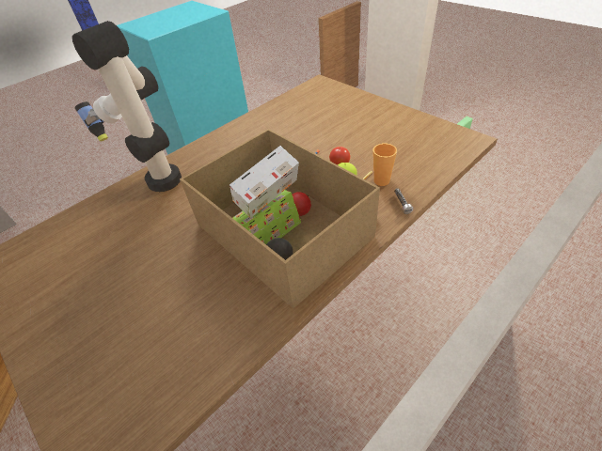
Q1. What's the camera's distance to the bottle at (95,125)? Measure in centimeters. Round it. Write numbers in words.
A1. one hundred twenty-four centimetres

Q2. What distance separates the box at (264,181) from the camera? Measure in centimeters. Round it. Write numbers in words.
A2. eighty-five centimetres

Q3. Estimate the distance from the camera to the cup at (383,163). Measure in centimeters. Round it. Write numbers in words.
A3. one hundred five centimetres

Q4. Distance between the bottle at (95,125) and the surface at (372,199) please
Measure in centimeters. Round it. Write numbers in words.
A4. ninety-seven centimetres

Q5. How far from the camera would you say the surface at (457,163) is? Measure in centimeters. Round it. Write numbers in words.
A5. one hundred seventeen centimetres

Q6. In the actual world, the box at (264,181) is how far from the cup at (383,163)? Measure in centimeters. Round it. Write numbers in words.
A6. thirty-eight centimetres

